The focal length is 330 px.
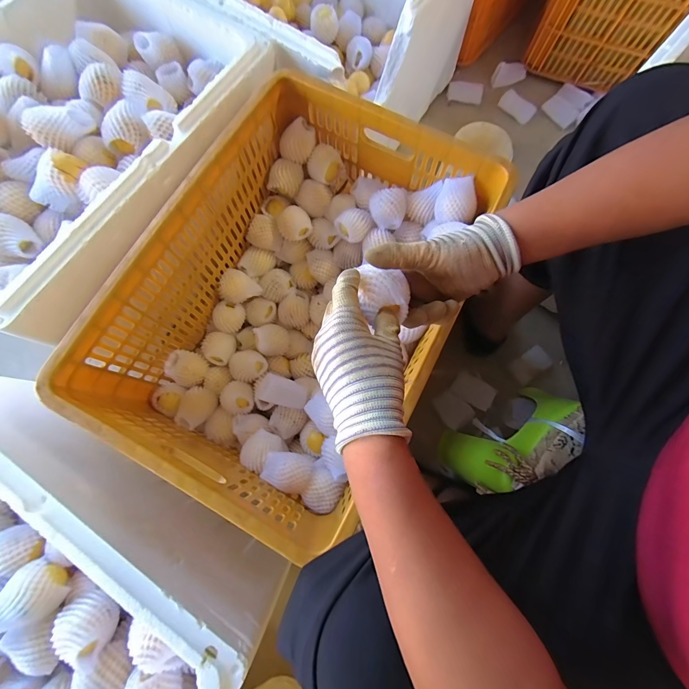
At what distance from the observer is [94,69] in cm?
53.7

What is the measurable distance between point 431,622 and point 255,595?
345 mm

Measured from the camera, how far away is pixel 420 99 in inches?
38.68

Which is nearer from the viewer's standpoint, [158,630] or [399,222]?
[158,630]

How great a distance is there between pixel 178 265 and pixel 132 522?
0.37m

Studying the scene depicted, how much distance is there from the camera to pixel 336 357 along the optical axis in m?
0.27

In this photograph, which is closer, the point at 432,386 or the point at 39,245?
the point at 39,245

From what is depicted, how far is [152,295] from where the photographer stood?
19.53 inches

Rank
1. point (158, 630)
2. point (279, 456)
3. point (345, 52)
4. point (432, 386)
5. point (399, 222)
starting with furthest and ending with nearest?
point (345, 52) → point (432, 386) → point (399, 222) → point (279, 456) → point (158, 630)

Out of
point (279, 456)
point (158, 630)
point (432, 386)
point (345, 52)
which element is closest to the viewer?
point (158, 630)

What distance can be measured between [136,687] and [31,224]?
2.117 feet

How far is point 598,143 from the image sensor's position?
0.39 m

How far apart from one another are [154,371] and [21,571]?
300 millimetres

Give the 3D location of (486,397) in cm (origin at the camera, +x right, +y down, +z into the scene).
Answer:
(29.3, 10.9, 68.4)

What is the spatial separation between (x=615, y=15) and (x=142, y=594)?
1.36 m

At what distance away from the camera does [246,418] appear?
23.34 inches

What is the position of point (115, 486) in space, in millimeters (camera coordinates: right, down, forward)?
(-329, 204, 477)

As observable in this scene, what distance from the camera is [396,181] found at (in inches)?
23.72

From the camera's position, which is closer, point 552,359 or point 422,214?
point 422,214

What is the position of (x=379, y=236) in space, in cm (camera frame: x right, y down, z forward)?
(6.1, -18.6, 57.6)

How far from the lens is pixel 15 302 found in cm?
43.5

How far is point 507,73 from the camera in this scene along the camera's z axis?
0.86 metres

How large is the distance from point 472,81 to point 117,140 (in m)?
0.86
